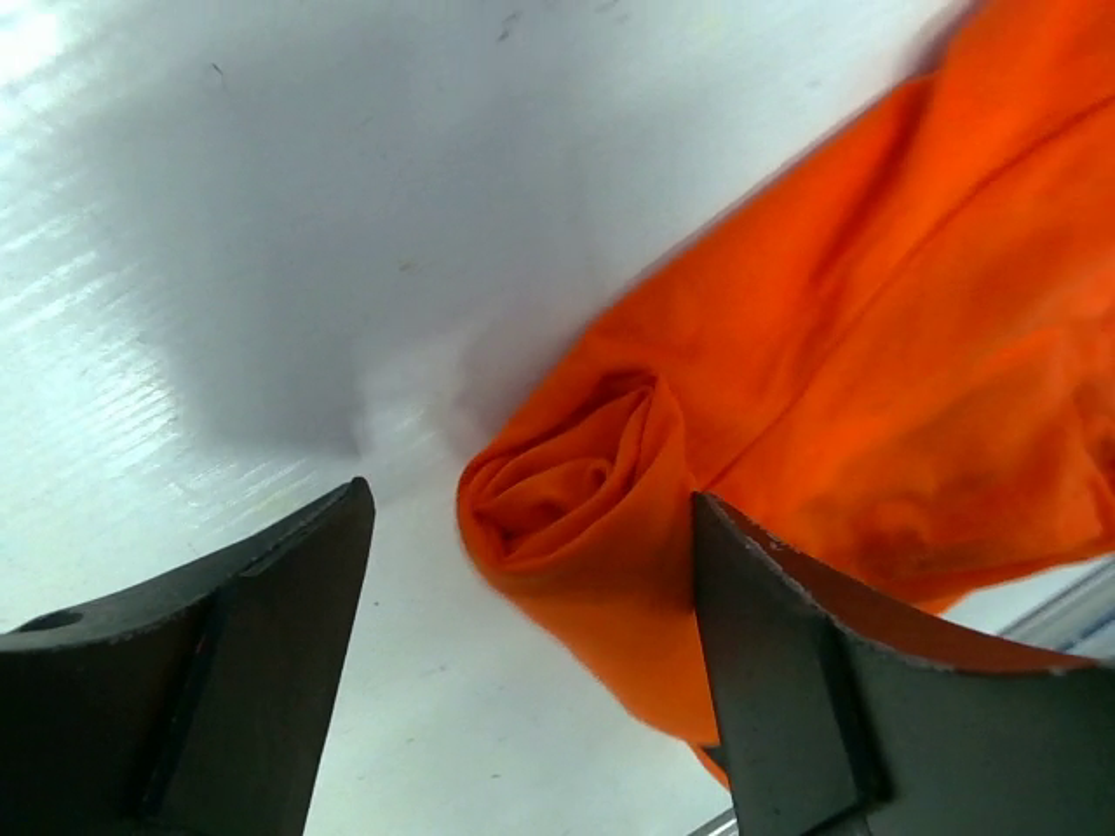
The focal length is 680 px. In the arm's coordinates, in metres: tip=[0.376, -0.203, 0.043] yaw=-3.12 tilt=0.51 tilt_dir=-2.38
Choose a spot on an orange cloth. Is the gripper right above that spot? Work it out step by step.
Orange cloth: pixel (873, 361)
Where the gripper would land: (506, 467)
Error right in the picture: about 0.108 m
Error up in the picture: about 0.010 m
Picture right, in the arm's axes = (cos(yaw), sin(yaw)) = (cos(-3.12), sin(-3.12)) = (-1.000, -0.022)
Picture up, in the arm's axes = (-sin(yaw), cos(yaw)) = (0.022, -1.000)
Move = error right * picture right + error up * picture up = 0.108 * (-1.000, -0.022) + 0.010 * (0.022, -1.000) = (-0.108, -0.012) m
New position = tip + move = (0.376, -0.203) + (-0.108, -0.012) = (0.268, -0.215) m
Distance to move = sqrt((-0.108)^2 + (-0.012)^2) = 0.109 m
Lined up (within 0.02 m)? 0.109 >= 0.02, so no
